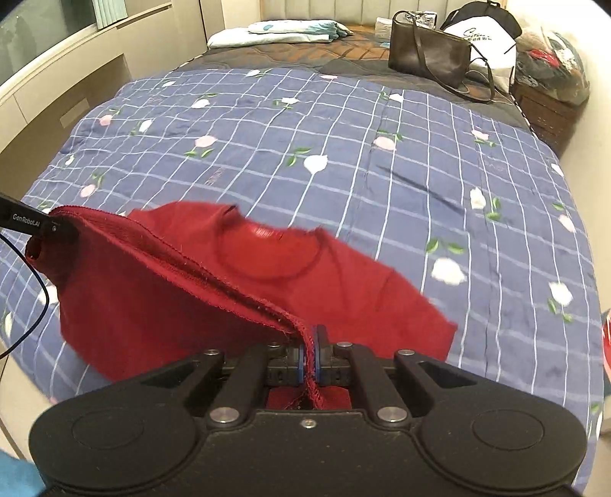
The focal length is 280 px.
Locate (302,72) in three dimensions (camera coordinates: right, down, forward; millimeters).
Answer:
(-23, -581, 726)

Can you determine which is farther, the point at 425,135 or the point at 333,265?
the point at 425,135

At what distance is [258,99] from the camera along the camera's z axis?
637 millimetres

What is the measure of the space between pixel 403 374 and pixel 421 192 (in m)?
0.443

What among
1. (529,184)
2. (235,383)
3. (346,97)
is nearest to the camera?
(235,383)

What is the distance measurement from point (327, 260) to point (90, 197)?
561mm

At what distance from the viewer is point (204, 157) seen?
535 millimetres

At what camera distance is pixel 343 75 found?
0.813 metres

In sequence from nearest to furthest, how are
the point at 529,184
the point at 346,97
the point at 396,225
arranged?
1. the point at 396,225
2. the point at 529,184
3. the point at 346,97

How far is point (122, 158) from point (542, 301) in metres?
0.928

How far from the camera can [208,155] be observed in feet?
1.772

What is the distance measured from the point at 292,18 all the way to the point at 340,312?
189.4 centimetres

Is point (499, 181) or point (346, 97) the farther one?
point (346, 97)

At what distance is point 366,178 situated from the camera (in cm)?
48.0

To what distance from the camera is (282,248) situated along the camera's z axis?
0.390 metres

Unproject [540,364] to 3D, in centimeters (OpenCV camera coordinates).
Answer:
(32.8, 14.3, 28.5)

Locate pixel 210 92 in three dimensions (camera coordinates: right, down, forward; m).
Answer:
(-0.291, -0.501, 0.688)

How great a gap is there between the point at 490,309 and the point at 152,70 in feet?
6.529

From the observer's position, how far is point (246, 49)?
1.058m

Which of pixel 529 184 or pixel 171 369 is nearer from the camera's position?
pixel 171 369

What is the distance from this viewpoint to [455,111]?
2.028ft

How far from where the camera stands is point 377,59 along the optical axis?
3.061 feet

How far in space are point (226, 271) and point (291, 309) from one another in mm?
104
